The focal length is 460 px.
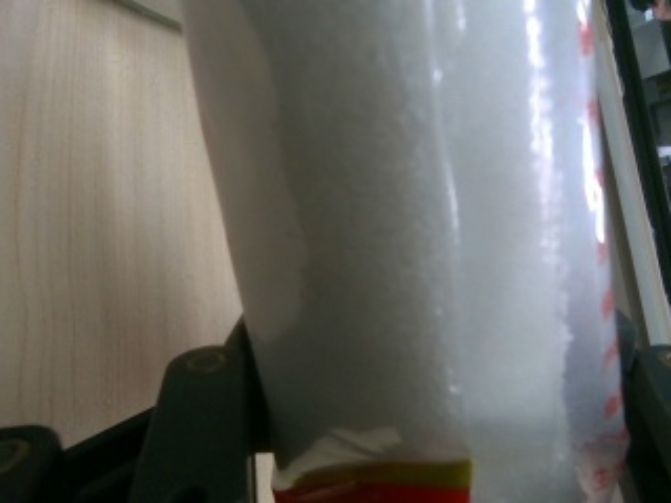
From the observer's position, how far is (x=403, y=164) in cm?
5.3

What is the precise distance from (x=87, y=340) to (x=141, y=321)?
0.018m

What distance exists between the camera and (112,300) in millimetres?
149

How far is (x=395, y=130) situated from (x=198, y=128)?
152 millimetres

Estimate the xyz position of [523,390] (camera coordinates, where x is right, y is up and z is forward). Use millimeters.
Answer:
(26, -19, 60)

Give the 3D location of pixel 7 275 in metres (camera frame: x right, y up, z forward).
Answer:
(-0.087, -0.006, 0.129)

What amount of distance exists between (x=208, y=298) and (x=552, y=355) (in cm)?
14.1

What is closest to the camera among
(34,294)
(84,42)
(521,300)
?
(521,300)

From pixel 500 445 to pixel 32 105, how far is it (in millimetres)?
154

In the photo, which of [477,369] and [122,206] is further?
[122,206]

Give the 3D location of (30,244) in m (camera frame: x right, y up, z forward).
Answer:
(-0.085, 0.002, 0.134)

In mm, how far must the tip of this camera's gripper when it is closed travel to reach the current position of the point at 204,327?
94

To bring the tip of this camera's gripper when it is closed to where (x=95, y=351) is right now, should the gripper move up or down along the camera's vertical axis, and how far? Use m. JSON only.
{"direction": "down", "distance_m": 0.024}

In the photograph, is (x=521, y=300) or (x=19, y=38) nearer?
(x=521, y=300)

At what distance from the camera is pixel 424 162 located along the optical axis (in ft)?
0.175

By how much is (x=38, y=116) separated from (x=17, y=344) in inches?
2.62

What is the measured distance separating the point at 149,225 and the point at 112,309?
0.032 meters

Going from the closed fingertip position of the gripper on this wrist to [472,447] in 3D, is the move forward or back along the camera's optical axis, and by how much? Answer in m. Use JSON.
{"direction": "back", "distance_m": 0.051}

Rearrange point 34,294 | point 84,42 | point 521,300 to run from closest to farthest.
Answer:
point 521,300, point 34,294, point 84,42

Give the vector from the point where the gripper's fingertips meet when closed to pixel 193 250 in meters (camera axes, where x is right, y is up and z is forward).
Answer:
(-0.071, 0.007, 0.065)

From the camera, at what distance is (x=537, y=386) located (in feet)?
0.198

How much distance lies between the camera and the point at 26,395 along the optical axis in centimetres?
12.7

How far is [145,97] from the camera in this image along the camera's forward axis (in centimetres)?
17.1

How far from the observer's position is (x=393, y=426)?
0.062 m

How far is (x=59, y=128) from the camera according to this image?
0.146 metres

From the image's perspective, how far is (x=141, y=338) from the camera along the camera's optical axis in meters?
0.154

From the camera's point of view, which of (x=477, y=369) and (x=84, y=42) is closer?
(x=477, y=369)
